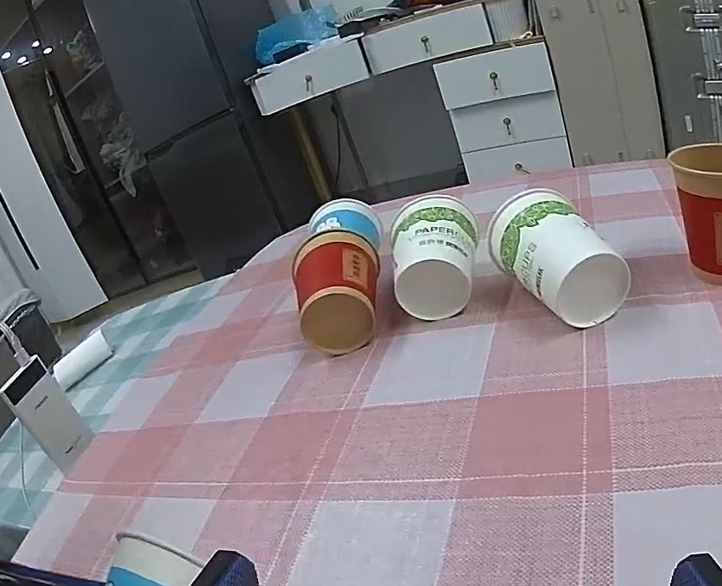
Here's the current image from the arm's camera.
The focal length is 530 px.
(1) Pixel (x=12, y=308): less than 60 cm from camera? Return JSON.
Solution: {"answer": false}
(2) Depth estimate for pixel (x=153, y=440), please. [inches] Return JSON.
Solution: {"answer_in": 15.6}
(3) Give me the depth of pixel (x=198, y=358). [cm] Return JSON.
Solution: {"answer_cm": 49.6}
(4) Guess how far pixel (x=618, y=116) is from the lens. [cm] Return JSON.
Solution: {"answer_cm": 143.1}
